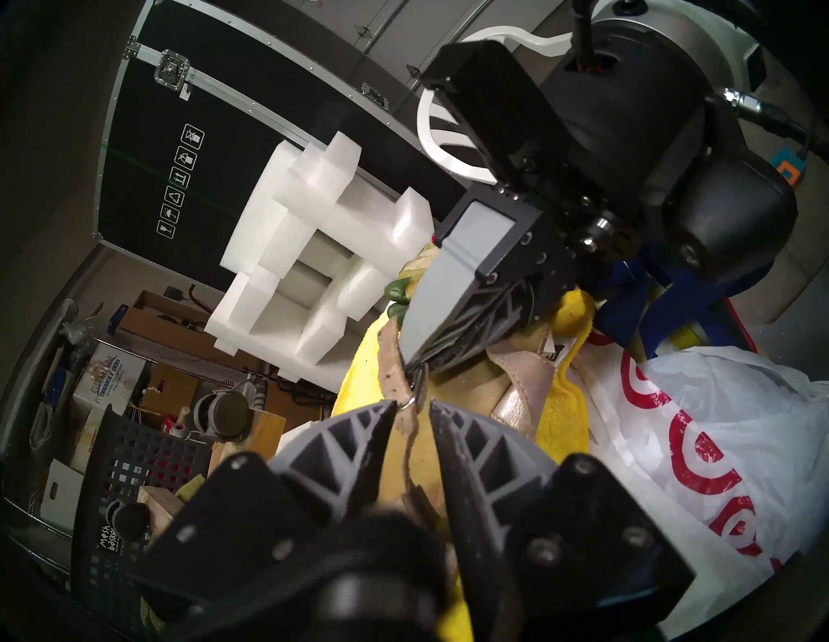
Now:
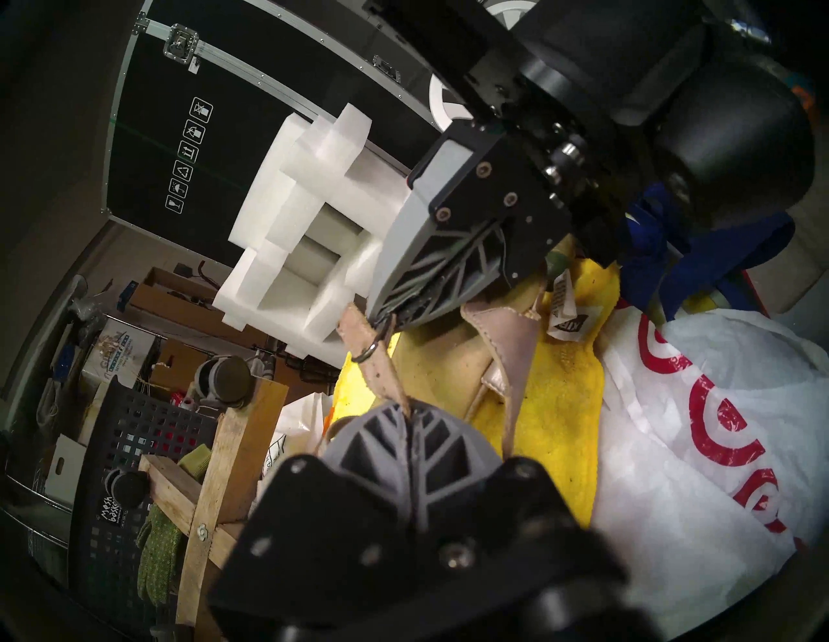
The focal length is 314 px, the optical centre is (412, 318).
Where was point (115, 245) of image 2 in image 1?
[105, 269]
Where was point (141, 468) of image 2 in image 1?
[140, 499]
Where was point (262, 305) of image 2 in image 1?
[254, 330]
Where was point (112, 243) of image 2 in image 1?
[102, 267]
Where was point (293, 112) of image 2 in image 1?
[284, 139]
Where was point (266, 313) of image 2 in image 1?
[258, 338]
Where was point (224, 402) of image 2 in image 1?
[223, 436]
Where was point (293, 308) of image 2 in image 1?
[285, 332]
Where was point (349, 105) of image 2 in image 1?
[339, 133]
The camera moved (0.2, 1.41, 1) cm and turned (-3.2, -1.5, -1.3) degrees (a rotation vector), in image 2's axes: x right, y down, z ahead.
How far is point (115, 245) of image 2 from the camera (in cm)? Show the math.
In image 1: (105, 269)
Lens distortion: too large to triangulate
Estimated depth ≈ 231.5 cm
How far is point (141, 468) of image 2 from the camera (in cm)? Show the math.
In image 1: (140, 499)
Lens distortion: too large to triangulate
Estimated depth ≈ 33.4 cm
